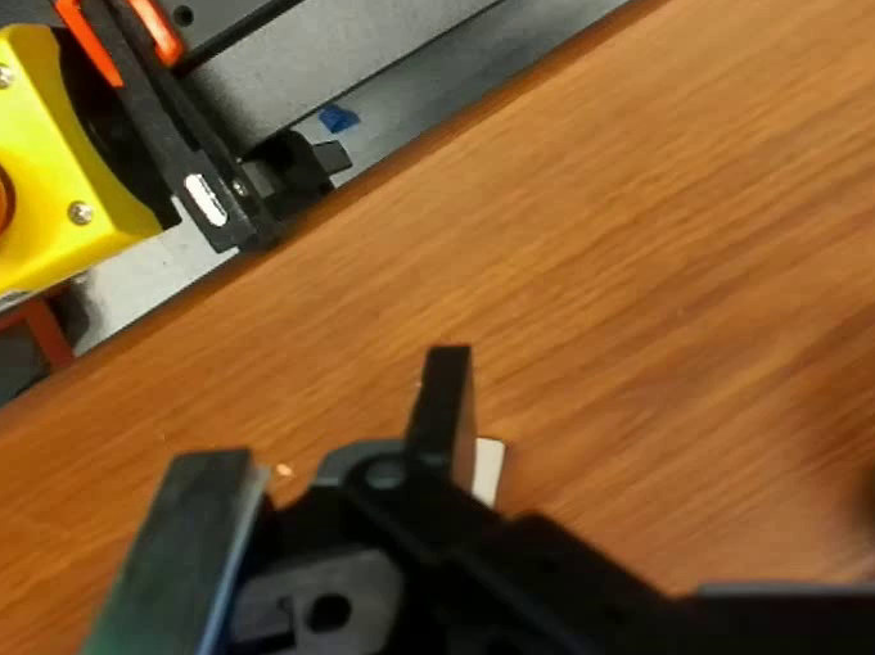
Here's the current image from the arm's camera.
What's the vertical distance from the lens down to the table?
The lens's height over the table is 35.2 cm.
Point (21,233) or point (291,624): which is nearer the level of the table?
Of point (21,233) and point (291,624), point (21,233) is lower.
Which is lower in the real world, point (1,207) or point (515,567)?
Of point (1,207) and point (515,567), point (1,207) is lower.
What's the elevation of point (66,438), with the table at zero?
Relative to the table, the height of point (66,438) is 0.0 cm.
